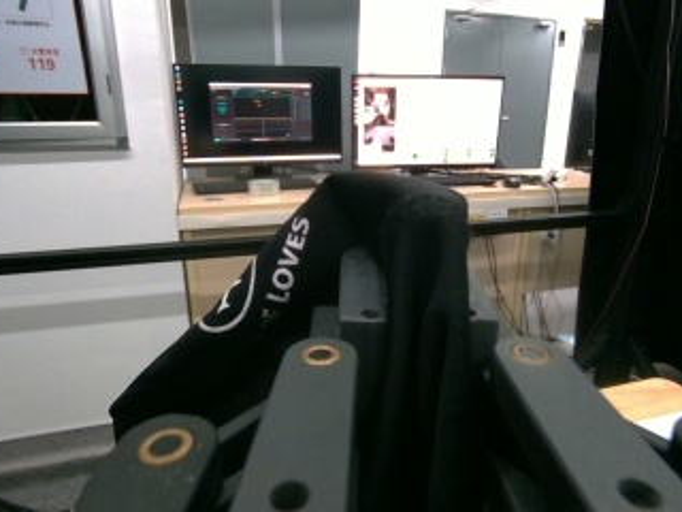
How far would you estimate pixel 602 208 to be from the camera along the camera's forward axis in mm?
1429

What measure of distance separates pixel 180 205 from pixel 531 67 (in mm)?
4587

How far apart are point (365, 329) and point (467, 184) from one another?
5.778 feet

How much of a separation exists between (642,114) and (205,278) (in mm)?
1395

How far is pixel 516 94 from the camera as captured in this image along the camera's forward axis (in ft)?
15.851

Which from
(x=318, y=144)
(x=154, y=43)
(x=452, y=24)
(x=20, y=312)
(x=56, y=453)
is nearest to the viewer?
(x=154, y=43)

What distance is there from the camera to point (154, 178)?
4.185ft

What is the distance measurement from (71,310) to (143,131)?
1.826ft

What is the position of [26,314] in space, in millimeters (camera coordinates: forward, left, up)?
(1310, 881, -165)

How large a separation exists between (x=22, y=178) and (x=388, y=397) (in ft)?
4.599

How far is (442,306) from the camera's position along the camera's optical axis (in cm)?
7.9

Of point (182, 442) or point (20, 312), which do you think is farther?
point (20, 312)

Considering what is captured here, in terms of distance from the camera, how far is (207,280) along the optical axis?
1.439 m

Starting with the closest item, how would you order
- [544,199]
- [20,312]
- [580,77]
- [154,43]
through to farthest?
[154,43]
[20,312]
[544,199]
[580,77]

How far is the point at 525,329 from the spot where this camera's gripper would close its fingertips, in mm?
1895

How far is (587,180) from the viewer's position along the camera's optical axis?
179.4 cm

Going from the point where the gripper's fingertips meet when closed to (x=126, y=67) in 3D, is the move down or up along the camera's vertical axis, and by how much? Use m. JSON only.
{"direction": "up", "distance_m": 0.487}

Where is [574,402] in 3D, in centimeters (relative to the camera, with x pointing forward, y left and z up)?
(6.1, -3.2, -2.0)

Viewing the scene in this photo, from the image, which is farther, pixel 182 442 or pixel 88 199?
pixel 88 199

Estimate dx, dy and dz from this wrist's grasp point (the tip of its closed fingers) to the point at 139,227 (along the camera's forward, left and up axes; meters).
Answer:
(1.190, 0.574, 0.088)

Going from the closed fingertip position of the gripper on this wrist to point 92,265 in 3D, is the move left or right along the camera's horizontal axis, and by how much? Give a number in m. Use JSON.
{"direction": "left", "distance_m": 0.563}

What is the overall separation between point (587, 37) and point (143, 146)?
505.8 cm

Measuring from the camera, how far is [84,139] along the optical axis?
3.913 feet

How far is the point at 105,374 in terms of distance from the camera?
1.417 metres

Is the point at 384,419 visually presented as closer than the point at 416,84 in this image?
Yes

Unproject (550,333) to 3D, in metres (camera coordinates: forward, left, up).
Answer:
(1.882, -0.866, -0.321)

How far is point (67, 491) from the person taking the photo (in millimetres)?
1301
